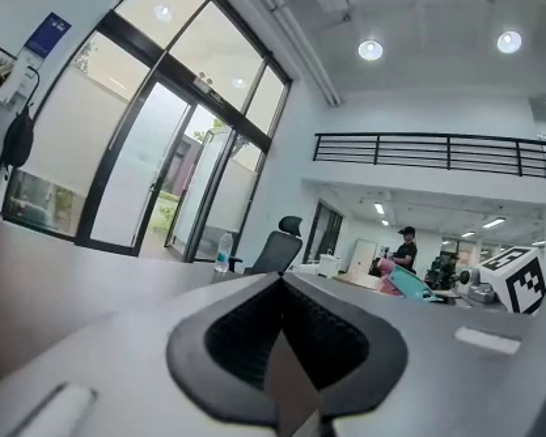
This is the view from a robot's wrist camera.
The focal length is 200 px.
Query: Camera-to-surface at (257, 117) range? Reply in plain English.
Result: Around 3.56 meters.
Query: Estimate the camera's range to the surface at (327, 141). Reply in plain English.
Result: Looks like 4.67 meters.
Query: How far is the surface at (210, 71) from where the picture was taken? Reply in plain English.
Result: Somewhere near 2.49 meters.
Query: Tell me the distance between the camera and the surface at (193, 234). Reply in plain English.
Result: 3.03 meters from the camera.
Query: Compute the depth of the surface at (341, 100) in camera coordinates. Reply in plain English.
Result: Somewhere near 4.67 meters.
